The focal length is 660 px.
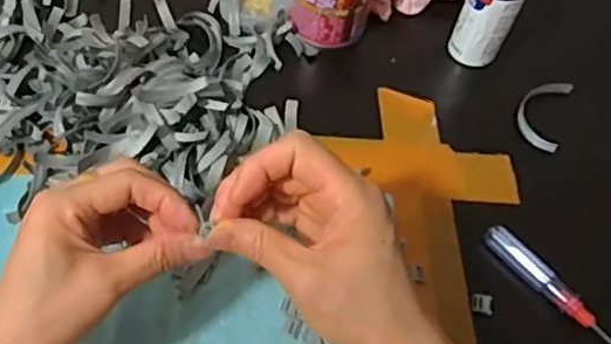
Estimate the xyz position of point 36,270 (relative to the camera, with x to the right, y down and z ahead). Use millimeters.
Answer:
(-130, 48, 303)

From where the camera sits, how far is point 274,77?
0.546 metres

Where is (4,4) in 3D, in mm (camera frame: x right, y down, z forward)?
(-265, -149, 545)

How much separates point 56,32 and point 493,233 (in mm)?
384

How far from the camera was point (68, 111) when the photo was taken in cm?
47.3

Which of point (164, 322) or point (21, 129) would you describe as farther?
point (21, 129)

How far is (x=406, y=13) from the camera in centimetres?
60.0

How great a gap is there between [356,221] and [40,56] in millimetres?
325

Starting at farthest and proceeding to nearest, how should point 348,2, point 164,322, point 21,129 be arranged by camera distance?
point 348,2, point 21,129, point 164,322

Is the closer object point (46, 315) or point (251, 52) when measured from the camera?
point (46, 315)

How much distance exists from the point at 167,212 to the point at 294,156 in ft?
0.238

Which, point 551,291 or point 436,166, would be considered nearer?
point 551,291

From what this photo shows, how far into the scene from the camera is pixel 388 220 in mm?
322

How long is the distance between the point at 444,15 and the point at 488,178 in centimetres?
16.6

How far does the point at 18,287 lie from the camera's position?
303mm

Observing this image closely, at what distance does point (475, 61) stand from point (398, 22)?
7.8 cm

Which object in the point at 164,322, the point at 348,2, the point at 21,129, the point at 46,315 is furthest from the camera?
the point at 348,2

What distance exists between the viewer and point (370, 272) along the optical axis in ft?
1.043

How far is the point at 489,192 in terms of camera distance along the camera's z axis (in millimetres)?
502

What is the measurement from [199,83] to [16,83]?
6.17 inches

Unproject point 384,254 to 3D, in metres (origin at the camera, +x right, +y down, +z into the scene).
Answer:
(0.036, 0.038, 0.319)

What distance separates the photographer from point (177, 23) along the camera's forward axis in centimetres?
56.2

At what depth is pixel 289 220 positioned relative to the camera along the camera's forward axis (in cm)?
37.1
